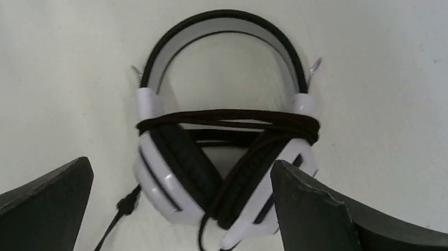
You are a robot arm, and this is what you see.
From the lens, the ear cup near (196,172) is about 25 cm away.
The approach depth from the fingertips to the headphones near (180,181) is about 5 cm.
